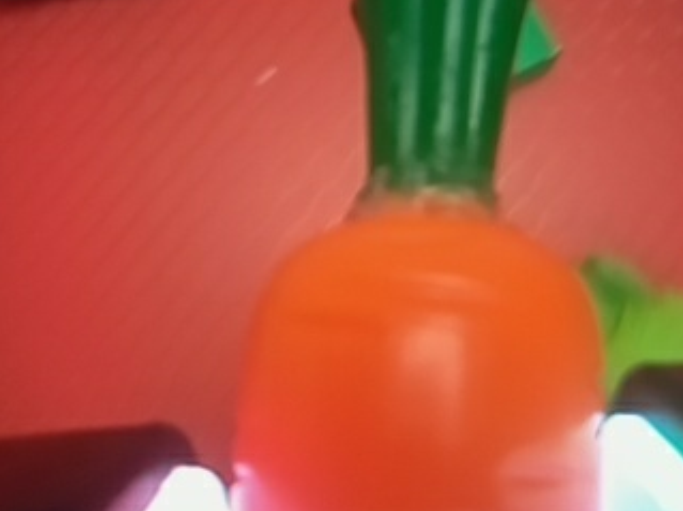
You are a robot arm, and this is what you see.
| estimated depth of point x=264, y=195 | 0.223 metres |
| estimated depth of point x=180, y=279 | 0.224 metres |
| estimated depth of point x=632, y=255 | 0.213 metres |
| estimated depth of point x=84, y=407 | 0.224 metres |
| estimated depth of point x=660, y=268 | 0.212 metres |
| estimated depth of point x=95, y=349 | 0.224 metres |
